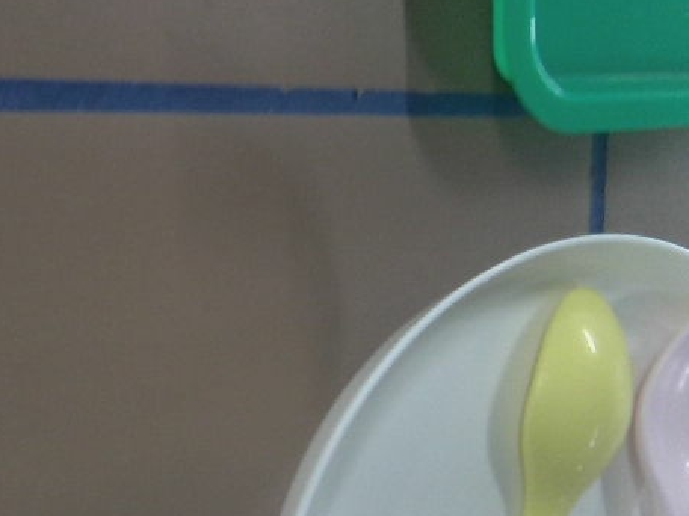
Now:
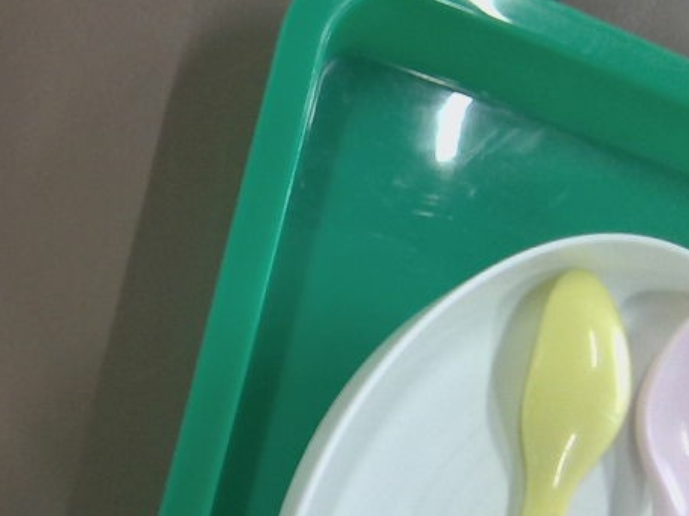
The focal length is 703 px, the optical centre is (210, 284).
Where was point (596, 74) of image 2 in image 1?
out of view
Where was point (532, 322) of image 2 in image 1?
moved
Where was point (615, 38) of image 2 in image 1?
out of view
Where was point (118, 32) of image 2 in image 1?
out of view
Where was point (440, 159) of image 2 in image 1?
out of view
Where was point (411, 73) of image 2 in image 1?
out of view
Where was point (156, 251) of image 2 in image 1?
out of view
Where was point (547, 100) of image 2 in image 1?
out of view
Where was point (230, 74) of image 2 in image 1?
out of view
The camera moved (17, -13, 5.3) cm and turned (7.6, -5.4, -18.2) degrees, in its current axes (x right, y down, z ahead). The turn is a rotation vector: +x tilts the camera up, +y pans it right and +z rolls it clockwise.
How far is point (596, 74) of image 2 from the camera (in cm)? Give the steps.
In image 1: out of view, so can't triangulate
Depth ≈ 22.1 cm
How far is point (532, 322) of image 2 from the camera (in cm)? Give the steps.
In image 1: it moved, so can't triangulate
Depth ≈ 18.4 cm
